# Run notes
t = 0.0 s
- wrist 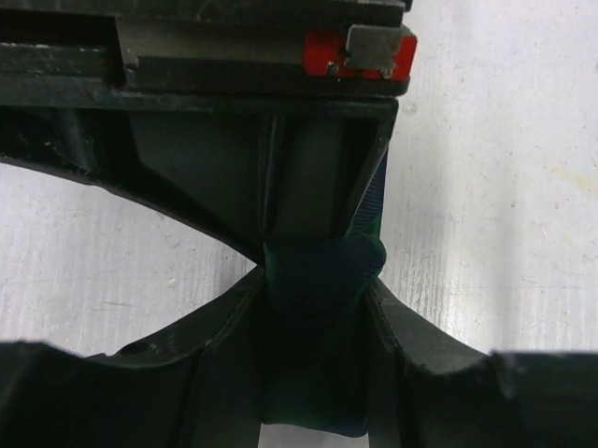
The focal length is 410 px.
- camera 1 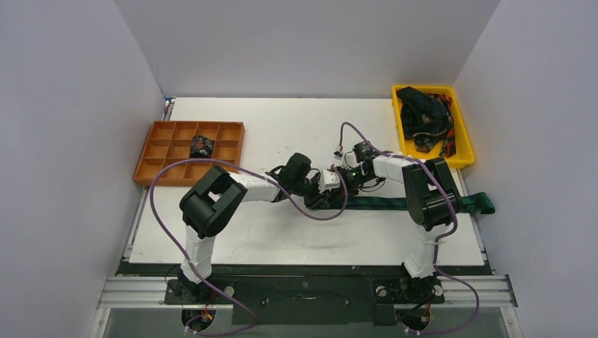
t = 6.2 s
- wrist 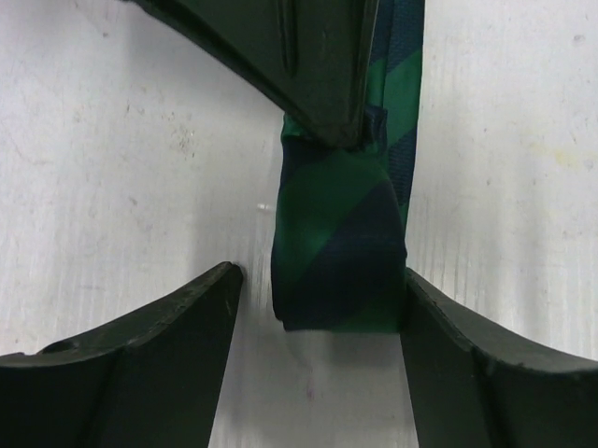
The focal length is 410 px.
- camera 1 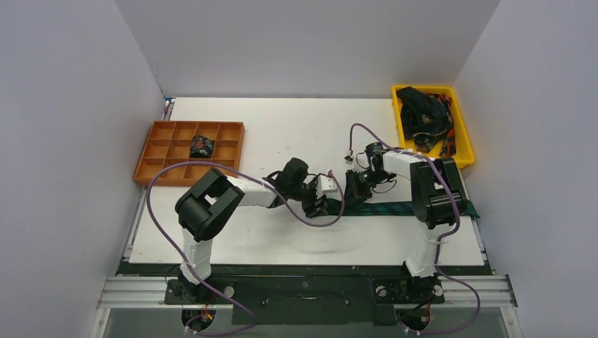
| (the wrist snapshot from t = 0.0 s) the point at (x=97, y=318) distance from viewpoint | 153 mm |
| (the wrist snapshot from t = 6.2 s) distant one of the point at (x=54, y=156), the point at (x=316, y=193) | the point at (x=54, y=156) |
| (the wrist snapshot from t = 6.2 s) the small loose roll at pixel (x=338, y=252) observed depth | 115 mm |
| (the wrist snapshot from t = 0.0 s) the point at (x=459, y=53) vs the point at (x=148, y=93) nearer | the point at (x=148, y=93) |
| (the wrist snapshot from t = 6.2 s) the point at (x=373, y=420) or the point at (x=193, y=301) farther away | the point at (x=373, y=420) |
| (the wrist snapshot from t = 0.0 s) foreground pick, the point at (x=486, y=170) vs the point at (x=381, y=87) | the point at (x=381, y=87) |
